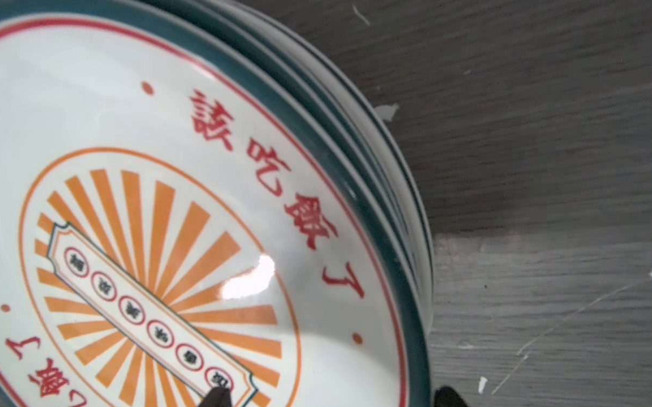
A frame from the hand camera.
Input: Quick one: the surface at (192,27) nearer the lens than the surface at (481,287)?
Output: Yes.
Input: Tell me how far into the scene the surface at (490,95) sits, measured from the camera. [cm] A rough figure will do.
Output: ~11 cm.
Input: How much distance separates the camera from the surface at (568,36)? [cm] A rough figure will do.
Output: ~10 cm.
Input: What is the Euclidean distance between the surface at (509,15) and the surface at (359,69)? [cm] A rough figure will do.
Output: ~5 cm.
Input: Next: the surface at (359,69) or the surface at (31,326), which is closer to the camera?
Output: The surface at (359,69).
